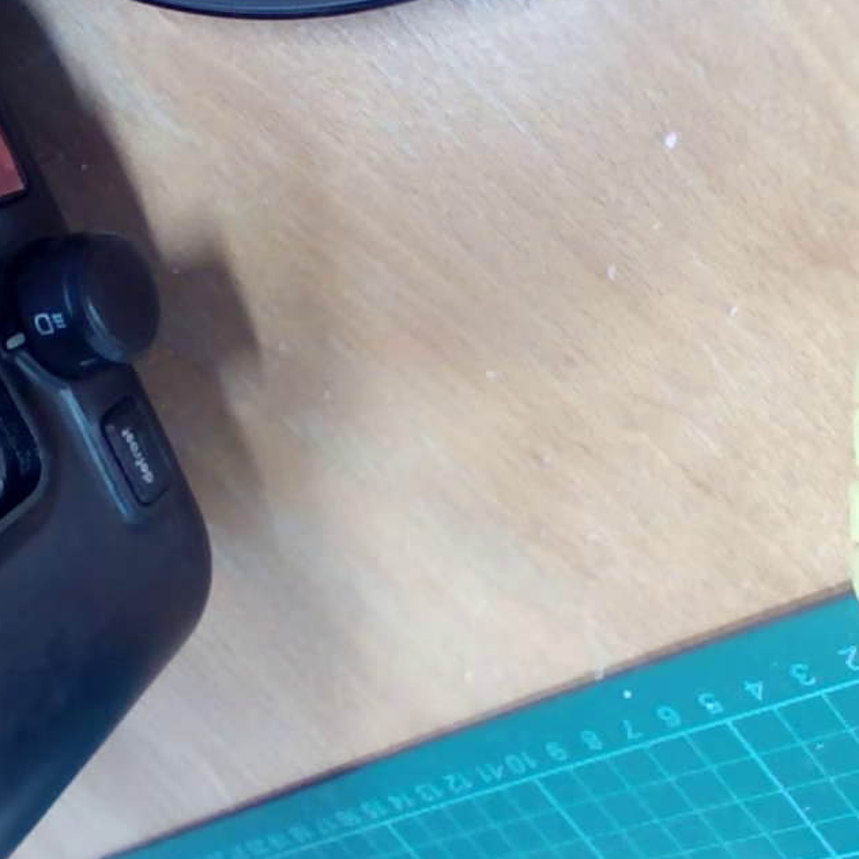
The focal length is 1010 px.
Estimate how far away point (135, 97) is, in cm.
29.7
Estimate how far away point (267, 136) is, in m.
0.285
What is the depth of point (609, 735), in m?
0.333
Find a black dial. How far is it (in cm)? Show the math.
Location: (83, 277)
Edges: (20, 318), (157, 288)
Size in pixels = sqrt((157 - 20)^2 + (318 - 288)^2) = 140 px
Real size ≈ 3.8 cm
Distance = focal length * real size / size in pixels = 1010 * 3.8 / 140 = 27.4 cm
